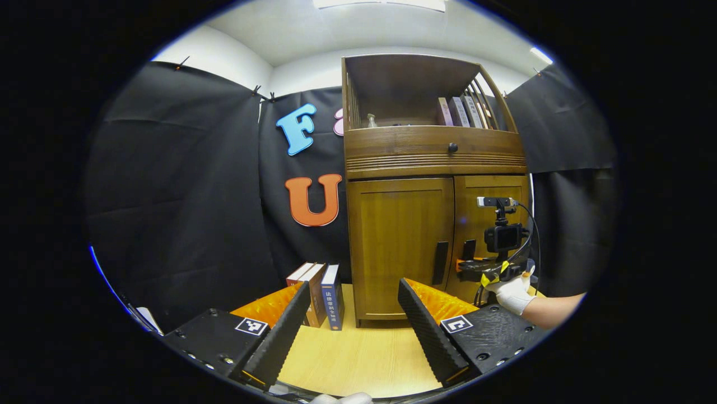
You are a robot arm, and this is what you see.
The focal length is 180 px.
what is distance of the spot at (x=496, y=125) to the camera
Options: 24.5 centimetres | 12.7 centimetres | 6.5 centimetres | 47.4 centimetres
47.4 centimetres
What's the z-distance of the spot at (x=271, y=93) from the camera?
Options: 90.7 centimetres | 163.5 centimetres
90.7 centimetres
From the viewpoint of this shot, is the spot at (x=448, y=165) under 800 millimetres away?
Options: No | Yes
Yes
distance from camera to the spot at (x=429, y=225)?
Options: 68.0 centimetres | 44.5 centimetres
44.5 centimetres
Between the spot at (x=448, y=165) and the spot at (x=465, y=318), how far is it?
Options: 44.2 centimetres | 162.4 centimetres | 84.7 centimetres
44.2 centimetres
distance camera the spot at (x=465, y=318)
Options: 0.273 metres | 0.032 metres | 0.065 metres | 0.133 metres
0.065 metres
